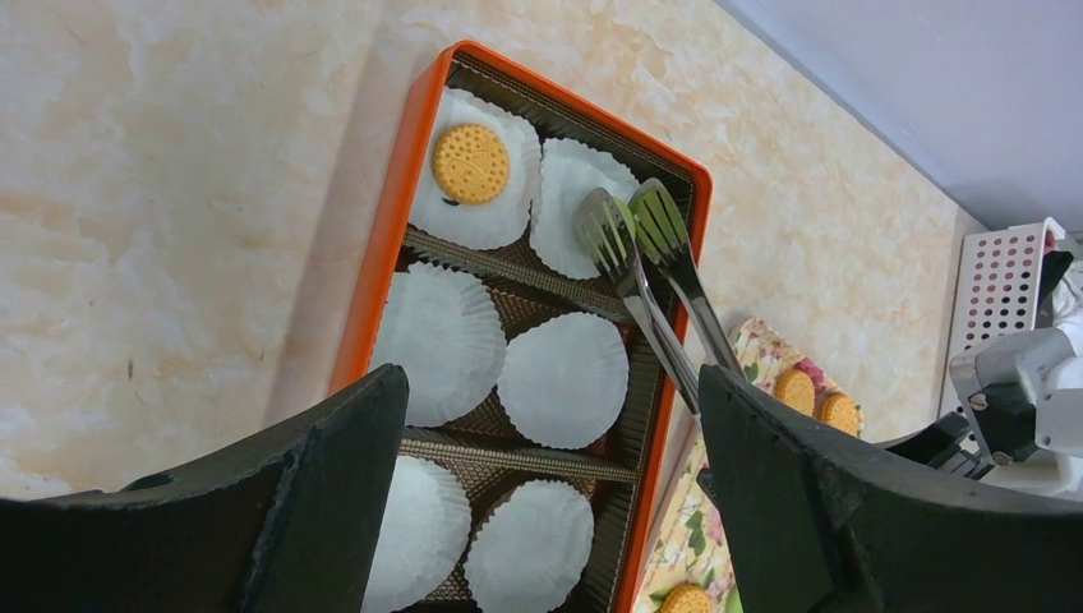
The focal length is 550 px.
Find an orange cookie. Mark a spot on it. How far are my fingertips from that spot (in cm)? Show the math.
Where the fingertips would meet: pixel (550, 378), depth ≈ 14.9 cm
Orange cookie: pixel (471, 165), depth ≈ 33.3 cm
Forward = object depth - fingertip depth = 33.3 - 14.9 = 18.4 cm
Right of the fingertips ≈ -4.8 cm
Down from the fingertips ≈ -10.5 cm
Distance = sqrt(forward^2 + right^2 + down^2) = sqrt(18.4^2 + (-4.8)^2 + (-10.5)^2) = 21.7 cm
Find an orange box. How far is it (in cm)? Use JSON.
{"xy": [471, 69], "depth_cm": 30.0}
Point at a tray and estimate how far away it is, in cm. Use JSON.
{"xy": [475, 446], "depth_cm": 30.6}
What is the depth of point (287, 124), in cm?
29.4
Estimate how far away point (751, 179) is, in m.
0.487
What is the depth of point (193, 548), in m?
0.062
